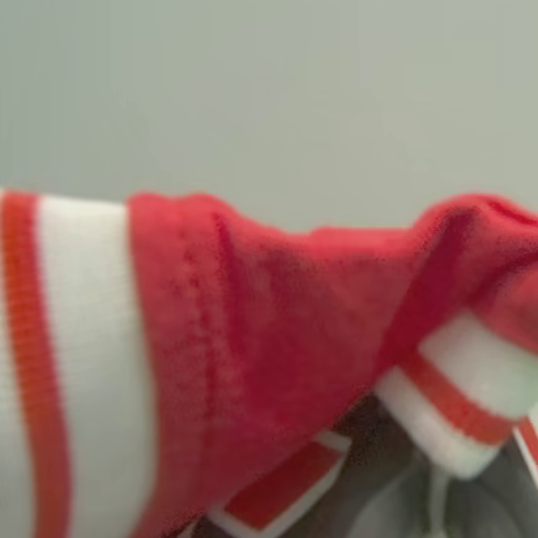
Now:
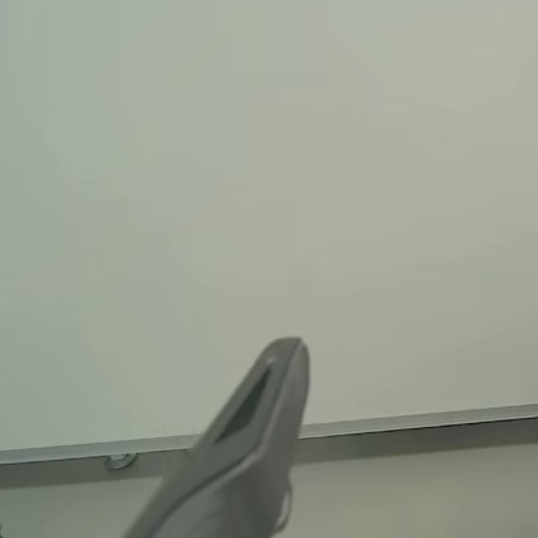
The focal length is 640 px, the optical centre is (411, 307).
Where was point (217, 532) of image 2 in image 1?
on the gripper
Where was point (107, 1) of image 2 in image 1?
[96, 112]
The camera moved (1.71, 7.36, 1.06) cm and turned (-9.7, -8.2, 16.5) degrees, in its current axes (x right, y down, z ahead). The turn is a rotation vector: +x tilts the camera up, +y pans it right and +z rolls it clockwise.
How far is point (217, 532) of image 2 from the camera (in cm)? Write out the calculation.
In image 1: it moves with the camera, so can't triangulate
Depth by eye ~ 7.5 cm
